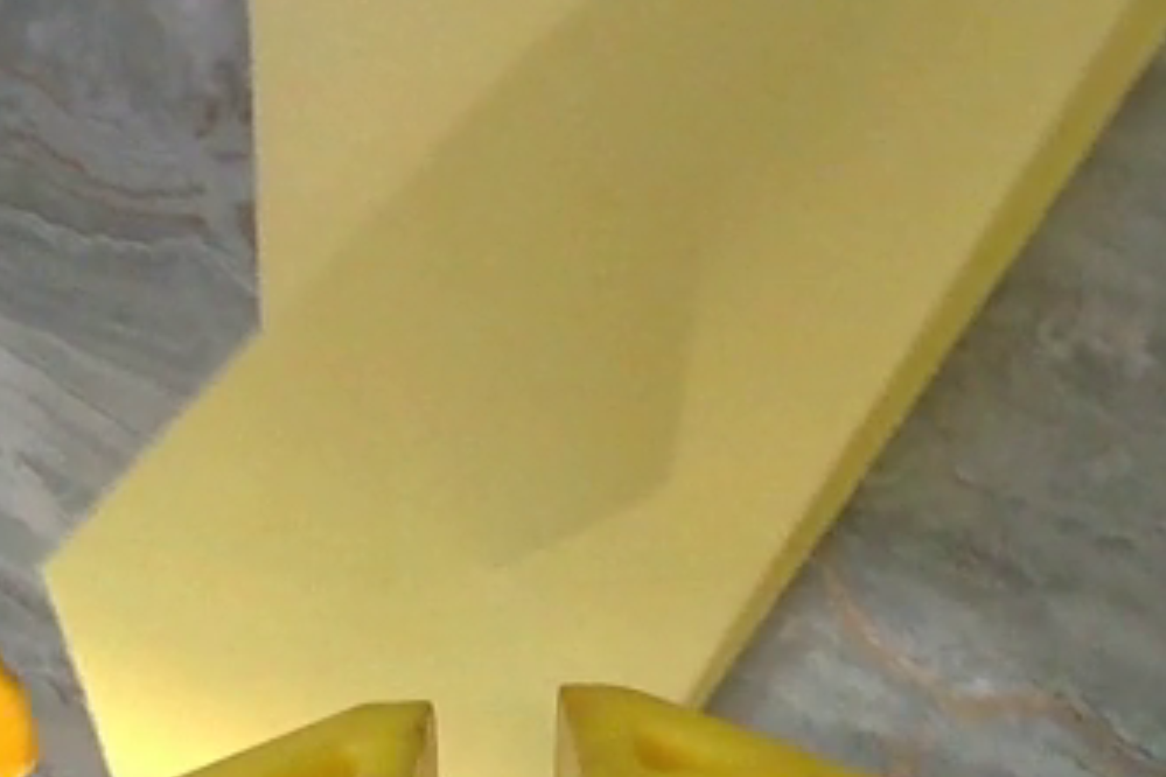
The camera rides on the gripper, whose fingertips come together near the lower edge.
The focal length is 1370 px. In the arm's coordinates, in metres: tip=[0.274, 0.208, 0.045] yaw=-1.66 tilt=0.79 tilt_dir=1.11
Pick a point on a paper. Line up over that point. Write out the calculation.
Paper: at (554, 414)
Spot straight below the gripper: (734, 618)
Error right in the picture ≈ -0.017 m
Error up in the picture ≈ 0.015 m
Picture right, in the arm's axes = (cos(yaw), sin(yaw)) = (cos(-1.66), sin(-1.66)) = (-0.089, -0.996)
Picture up, in the arm's axes = (-sin(yaw), cos(yaw)) = (0.996, -0.089)
Move = error right * picture right + error up * picture up = -0.017 * (-0.089, -0.996) + 0.015 * (0.996, -0.089) = (0.016, 0.016) m
Goal = tip + move = (0.274, 0.208) + (0.016, 0.016) = (0.290, 0.224) m
Distance to move = sqrt(0.016^2 + 0.016^2) = 0.023 m
Already lined up (within 0.02 m)? 0.023 >= 0.02, so no
